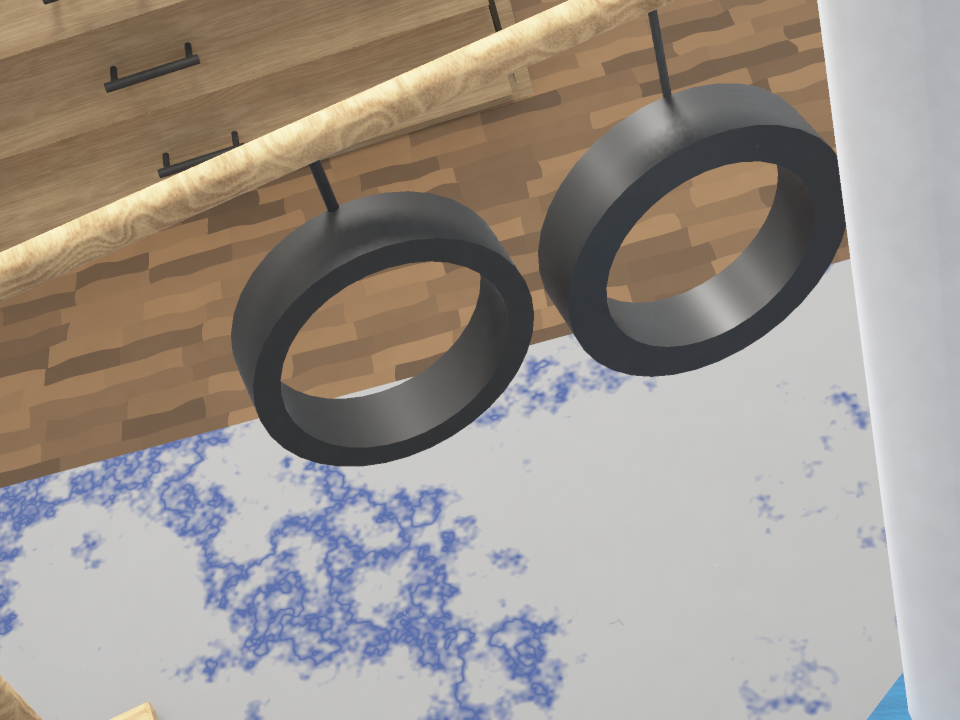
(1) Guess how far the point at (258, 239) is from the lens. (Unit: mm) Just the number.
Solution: 1861
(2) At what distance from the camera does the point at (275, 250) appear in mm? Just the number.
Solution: 470
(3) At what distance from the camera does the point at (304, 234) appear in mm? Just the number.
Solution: 467
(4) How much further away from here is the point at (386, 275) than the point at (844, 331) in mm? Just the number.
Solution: 981
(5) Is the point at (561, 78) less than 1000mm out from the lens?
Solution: no
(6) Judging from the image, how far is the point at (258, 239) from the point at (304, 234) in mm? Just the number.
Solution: 1414
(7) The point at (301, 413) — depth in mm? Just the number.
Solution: 504
